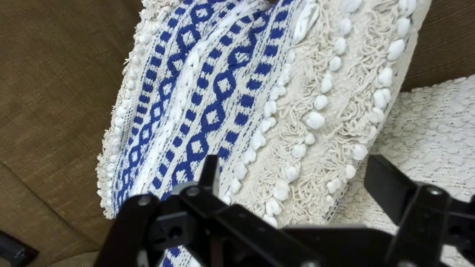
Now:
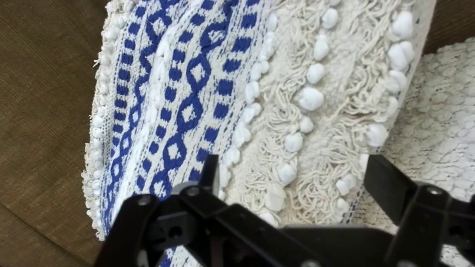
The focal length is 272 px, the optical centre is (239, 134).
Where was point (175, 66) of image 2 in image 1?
[203, 77]
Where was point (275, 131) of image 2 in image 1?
[285, 140]
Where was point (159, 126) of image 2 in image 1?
[183, 124]
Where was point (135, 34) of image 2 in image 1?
[166, 41]
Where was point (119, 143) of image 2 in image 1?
[138, 133]
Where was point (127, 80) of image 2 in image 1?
[153, 79]
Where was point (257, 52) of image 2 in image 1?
[276, 77]
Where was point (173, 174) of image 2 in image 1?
[195, 165]
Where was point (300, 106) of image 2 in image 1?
[307, 125]
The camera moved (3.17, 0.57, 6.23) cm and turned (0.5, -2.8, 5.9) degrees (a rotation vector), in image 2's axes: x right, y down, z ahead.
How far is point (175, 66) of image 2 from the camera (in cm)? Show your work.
Same point in image 1: (203, 77)
Lens distortion: small
Without the rotation = (203, 77) rotated by (-0.5, 2.8, -5.9) degrees = (211, 83)
Parallax in x = 211 − 175 = 36 px
Pixels from centre = 211 − 239 = -28 px
Depth = (focal length × move right − pixels from centre × move ahead) / parallax = (272 × 3.17 − (-28) × 6.23) / 36 = (862.24 − (-174.44)) / 36 = 1036.68 / 36 = 28.8 cm
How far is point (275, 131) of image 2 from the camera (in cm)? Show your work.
Same point in image 1: (285, 140)
Lens distortion: small
Without the rotation = (285, 140) rotated by (-0.5, 2.8, -5.9) degrees = (299, 137)
Parallax in x = 299 − 275 = 24 px
Pixels from centre = 299 − 239 = 60 px
Depth = (focal length × move right − pixels from centre × move ahead) / parallax = (272 × 3.17 − 60 × 6.23) / 24 = (862.24 − 373.8) / 24 = 488.44 / 24 = 20.4 cm
